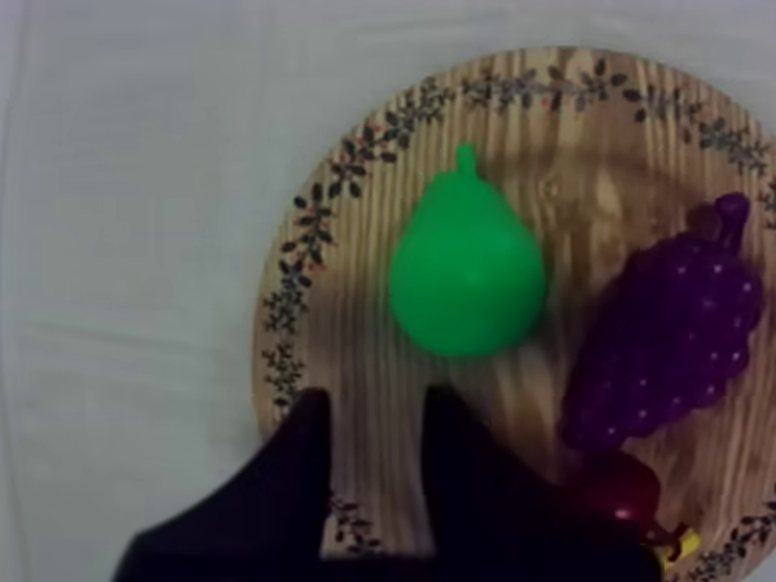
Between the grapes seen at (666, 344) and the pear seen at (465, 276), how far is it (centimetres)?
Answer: 9.4 cm
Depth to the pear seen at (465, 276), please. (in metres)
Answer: 0.244 m
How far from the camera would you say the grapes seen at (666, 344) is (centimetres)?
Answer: 23.4 cm
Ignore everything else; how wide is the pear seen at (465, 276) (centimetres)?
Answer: 6.9 cm
